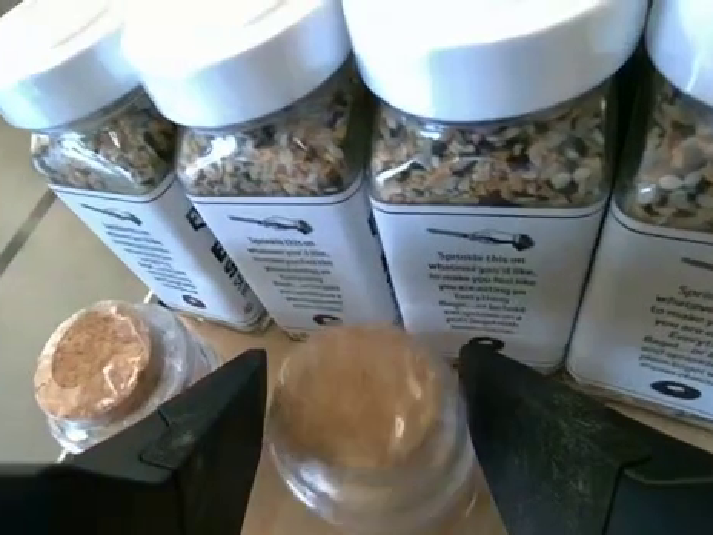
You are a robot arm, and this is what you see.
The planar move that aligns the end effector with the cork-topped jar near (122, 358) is 2.1 in left and 0.2 in up.
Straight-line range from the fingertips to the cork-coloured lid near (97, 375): 2.3 in.
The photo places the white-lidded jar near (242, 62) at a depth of 3.0 in.
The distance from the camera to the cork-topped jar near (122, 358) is 4.2 in.
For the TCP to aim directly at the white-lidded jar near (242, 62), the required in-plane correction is 0.9 in left and 2.4 in up.
